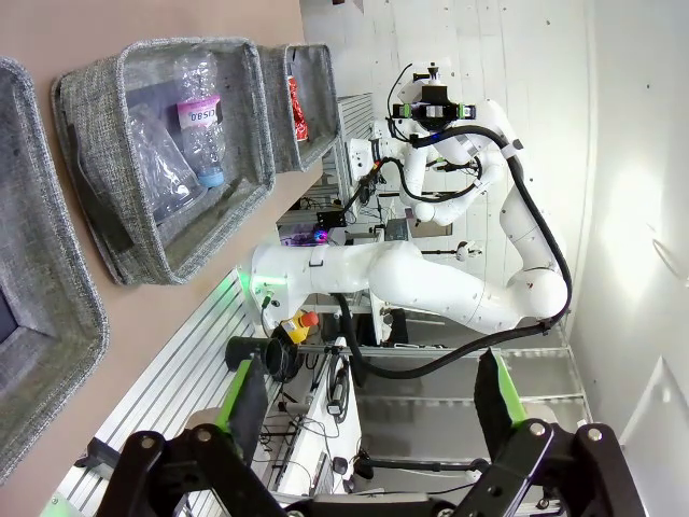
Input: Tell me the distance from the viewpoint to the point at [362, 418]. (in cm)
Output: 321.0 centimetres
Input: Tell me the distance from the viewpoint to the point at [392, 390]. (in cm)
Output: 337.3 centimetres
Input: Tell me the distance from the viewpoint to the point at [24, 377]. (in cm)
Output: 21.6 centimetres
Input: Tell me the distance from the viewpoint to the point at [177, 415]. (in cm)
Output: 62.6 centimetres
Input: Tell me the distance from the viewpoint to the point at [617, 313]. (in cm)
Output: 266.0 centimetres
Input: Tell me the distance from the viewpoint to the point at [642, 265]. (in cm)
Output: 223.8 centimetres
